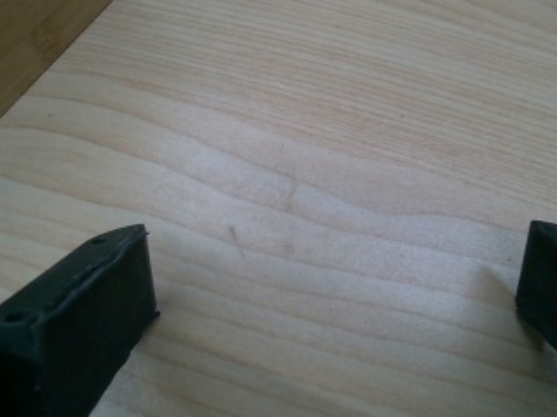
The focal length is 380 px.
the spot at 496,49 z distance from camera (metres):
0.13
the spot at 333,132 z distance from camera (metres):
0.12
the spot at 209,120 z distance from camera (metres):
0.13
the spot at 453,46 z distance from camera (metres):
0.14
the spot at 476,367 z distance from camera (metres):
0.09
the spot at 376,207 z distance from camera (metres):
0.11
